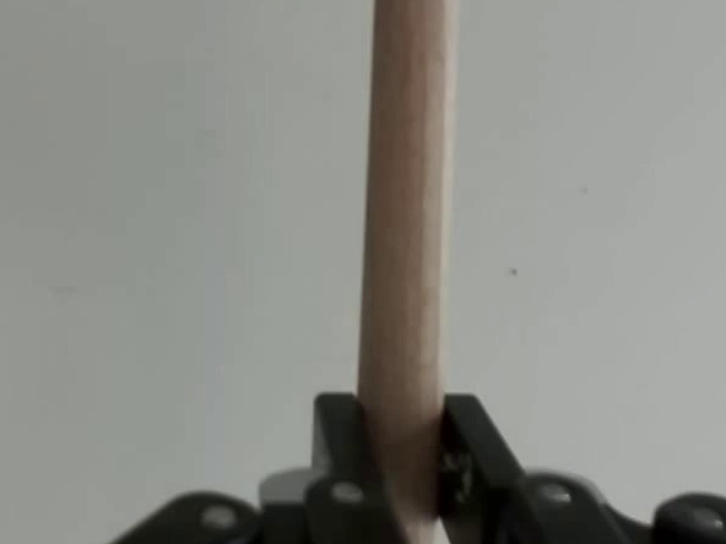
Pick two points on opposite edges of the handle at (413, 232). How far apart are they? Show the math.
Physical size ~ 1.3 cm
Endpoints: (365, 231), (448, 234)
Size in the image = sqrt((448 - 365)**2 + (234 - 231)**2) = 83 px
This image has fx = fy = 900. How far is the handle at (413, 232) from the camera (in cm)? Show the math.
Distance = focal length * physical size / size in the image = 900 * 1.3 / 83 = 14.1 cm
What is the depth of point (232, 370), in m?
0.222
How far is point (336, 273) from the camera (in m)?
0.212
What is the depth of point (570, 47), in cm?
19.4
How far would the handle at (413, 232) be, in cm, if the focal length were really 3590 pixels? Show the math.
Distance = focal length * physical size / size in the image = 3590 * 1.3 / 83 = 56.2 cm
